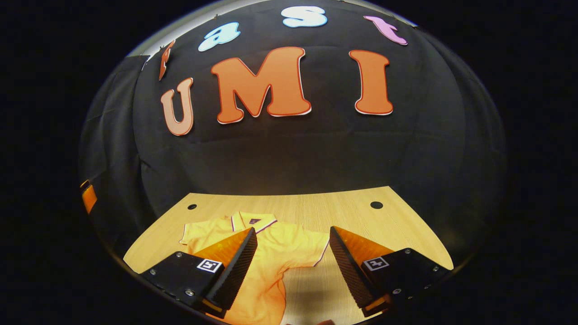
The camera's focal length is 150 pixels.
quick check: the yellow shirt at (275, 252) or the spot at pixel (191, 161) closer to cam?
yellow shirt at (275, 252)
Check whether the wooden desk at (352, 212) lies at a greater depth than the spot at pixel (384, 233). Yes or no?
yes
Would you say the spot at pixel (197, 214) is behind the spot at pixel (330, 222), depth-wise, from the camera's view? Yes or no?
yes
